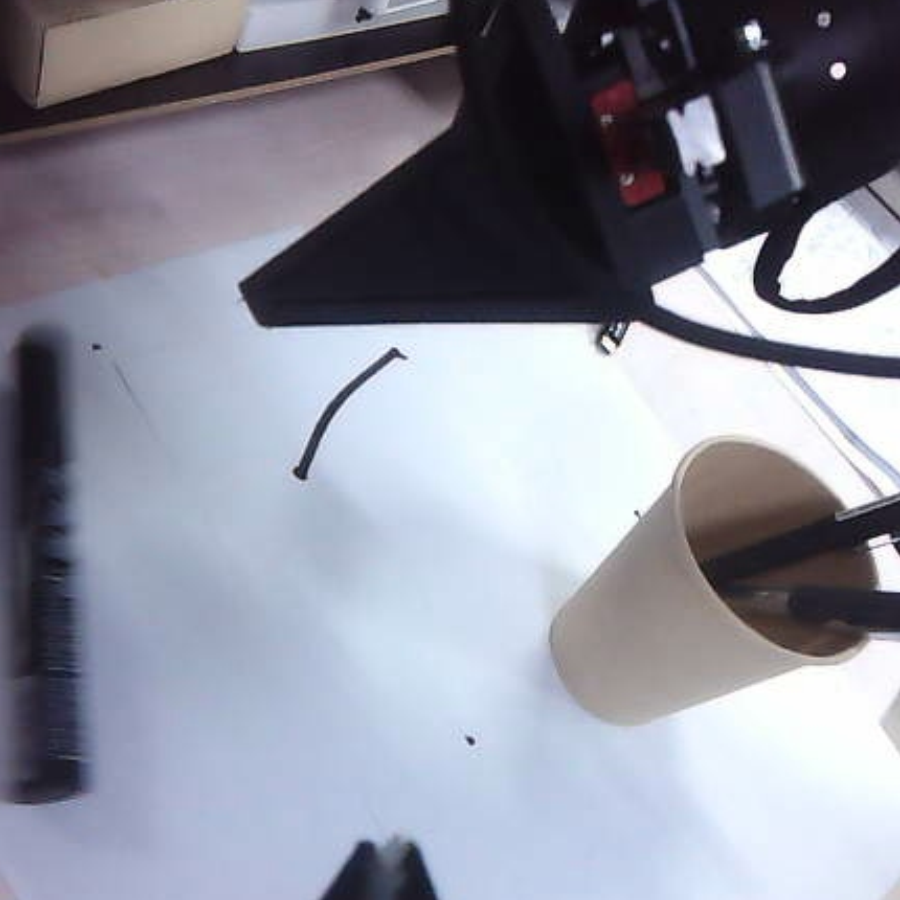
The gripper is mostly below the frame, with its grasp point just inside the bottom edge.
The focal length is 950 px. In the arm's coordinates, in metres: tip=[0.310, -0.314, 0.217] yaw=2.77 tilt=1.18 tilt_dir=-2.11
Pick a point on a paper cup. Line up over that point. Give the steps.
Paper cup: pixel (649, 643)
Spot straight below the gripper: below the picture
Gap right in the picture ≈ 0.115 m
Gap up in the picture ≈ 0.112 m
Picture right, in the arm's axes = (cos(yaw), sin(yaw)) = (cos(2.77), sin(2.77)) = (-0.932, 0.363)
Picture up, in the arm's axes = (-sin(yaw), cos(yaw)) = (-0.363, -0.932)
Move = gap right × picture right + gap up × picture up = 0.115 × (-0.932, 0.363) + 0.112 × (-0.363, -0.932) = (-0.148, -0.063) m
Goal = tip + move = (0.310, -0.314) + (-0.148, -0.063) = (0.162, -0.377) m
Distance to move = √((-0.148)² + (-0.063)²) = 0.161 m
Lined up to begin with (within 0.02 m)? 0.161 ≥ 0.02, so no
